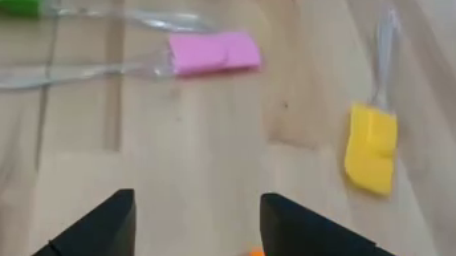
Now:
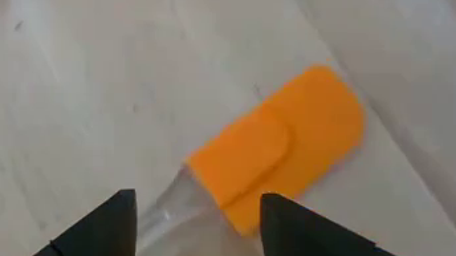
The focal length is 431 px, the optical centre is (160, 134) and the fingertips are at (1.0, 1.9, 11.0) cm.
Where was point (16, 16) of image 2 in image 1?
[180, 113]
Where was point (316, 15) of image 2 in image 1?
[356, 214]
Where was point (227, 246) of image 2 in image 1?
out of view
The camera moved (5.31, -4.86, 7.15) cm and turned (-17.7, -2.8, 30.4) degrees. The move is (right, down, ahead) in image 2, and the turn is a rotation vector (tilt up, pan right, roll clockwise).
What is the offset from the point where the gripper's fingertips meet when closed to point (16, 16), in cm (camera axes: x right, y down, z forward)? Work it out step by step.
Match in image 1: (180, 113)
Lens distortion: small
Corrected for the turn = (180, 113) rotated by (17.7, 2.8, -30.4) degrees = (152, -35)
Disparity in x = 152 - 16 = 136 px
Pixels from centre = 152 - 160 = -8 px
Depth = (focal length * move right - pixels from centre * move ahead) / disparity = (431 * 5.31 - (-8) * 7.15) / 136 = (2288.61 - (-57.2)) / 136 = 2345.81 / 136 = 17.2 cm
Right of the camera = (x - centre x) * depth / focal length = (16 - 160) * 17.2 / 431 = -5.7 cm
Down from the camera = (y - centre y) * depth / focal length = (16 - 134) * 17.2 / 431 = -4.7 cm
Offset = (right, down, depth) - fingertips = (-5.7, -4.7, 17.2) - (1.0, 1.9, 11.0) = (-6.7, -6.6, 6.2) cm
Between the fingers? no
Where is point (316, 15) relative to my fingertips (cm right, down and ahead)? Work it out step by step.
Match in image 1: (356, 214)
Lens distortion: small
Corrected for the turn = (356, 214) rotated by (17.7, 2.8, -30.4) degrees = (366, -36)
Disparity in y = -36 - 15 = -51 px
Pixels from centre = -36 - 134 = -170 px
Depth = (focal length * move down - pixels from centre * move ahead) / disparity = (431 * (-4.86) - (-170) * 7.15) / (-51) = (-2094.66 - (-1215.5)) / (-51) = -879.16 / (-51) = 17.2 cm
Right of the camera = (x - centre x) * depth / focal length = (316 - 160) * 17.2 / 431 = 6.2 cm
Down from the camera = (y - centre y) * depth / focal length = (15 - 134) * 17.2 / 431 = -4.7 cm
Offset = (right, down, depth) - fingertips = (6.2, -4.7, 17.2) - (1.0, 1.9, 11.0) = (5.2, -6.6, 6.2) cm
Between the fingers? no
